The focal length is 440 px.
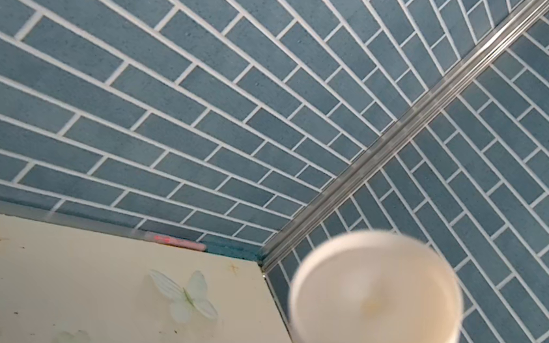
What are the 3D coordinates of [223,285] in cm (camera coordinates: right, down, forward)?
(-7.4, 17.4, 76.8)

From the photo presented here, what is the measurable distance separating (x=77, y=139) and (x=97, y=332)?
209 millimetres

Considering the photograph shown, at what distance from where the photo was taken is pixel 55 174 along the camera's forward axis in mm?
607

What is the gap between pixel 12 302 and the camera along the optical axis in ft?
1.661

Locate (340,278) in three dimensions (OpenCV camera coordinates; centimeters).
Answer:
(1.0, 1.4, 6.4)

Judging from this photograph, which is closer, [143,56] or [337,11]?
[143,56]

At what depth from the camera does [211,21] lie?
1.730 ft

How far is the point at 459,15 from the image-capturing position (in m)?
0.684

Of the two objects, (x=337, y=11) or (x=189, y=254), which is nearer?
(x=337, y=11)

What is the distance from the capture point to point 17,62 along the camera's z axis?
1.601ft

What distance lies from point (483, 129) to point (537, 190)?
139 millimetres

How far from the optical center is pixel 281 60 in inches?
23.86

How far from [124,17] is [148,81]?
8.3 centimetres

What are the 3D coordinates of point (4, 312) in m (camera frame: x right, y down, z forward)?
(-0.251, 0.123, 0.495)

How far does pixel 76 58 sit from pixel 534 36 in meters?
0.724

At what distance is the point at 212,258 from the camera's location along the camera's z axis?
0.796 m

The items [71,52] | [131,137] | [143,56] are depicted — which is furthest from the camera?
[131,137]

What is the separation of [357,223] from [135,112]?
1.499ft

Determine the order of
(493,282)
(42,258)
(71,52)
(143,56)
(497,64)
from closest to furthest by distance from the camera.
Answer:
(71,52)
(143,56)
(42,258)
(493,282)
(497,64)

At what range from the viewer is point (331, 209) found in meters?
0.884

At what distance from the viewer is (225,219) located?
0.819 metres

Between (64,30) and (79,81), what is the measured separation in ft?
0.196
